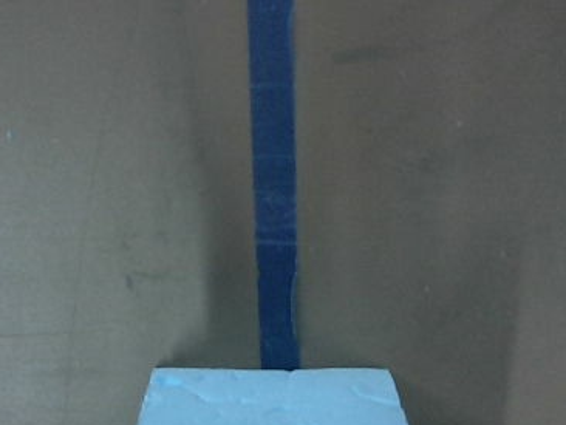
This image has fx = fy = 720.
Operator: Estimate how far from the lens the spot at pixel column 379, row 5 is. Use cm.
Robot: The spot at pixel column 379, row 5 sits about 16.0cm away.
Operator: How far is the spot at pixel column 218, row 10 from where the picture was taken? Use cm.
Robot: It's 15.9cm away.
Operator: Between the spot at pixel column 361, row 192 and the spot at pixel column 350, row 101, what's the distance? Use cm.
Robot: About 2.1cm, straight-line.
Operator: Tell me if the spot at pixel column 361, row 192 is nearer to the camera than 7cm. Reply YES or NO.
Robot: NO
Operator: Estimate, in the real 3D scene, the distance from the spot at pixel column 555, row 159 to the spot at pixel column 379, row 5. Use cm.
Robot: I'd say 5.4cm.
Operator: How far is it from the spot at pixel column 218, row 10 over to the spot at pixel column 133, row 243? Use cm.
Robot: They're about 5.8cm apart.
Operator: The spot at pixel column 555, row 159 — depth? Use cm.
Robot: Somewhere near 17.0cm.
